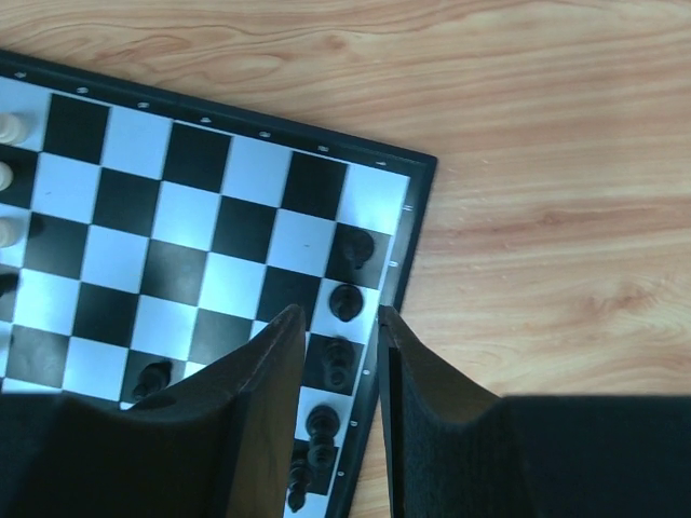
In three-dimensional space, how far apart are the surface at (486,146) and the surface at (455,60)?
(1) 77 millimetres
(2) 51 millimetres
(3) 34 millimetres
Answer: 2
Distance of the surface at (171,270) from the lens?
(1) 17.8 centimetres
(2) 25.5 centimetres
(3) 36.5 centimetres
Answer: 2
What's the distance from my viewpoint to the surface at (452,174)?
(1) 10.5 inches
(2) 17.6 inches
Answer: 1
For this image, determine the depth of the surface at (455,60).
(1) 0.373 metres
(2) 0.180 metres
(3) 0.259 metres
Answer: 3
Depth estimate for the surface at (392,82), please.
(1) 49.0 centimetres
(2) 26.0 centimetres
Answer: 2
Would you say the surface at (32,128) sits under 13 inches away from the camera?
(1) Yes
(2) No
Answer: 1
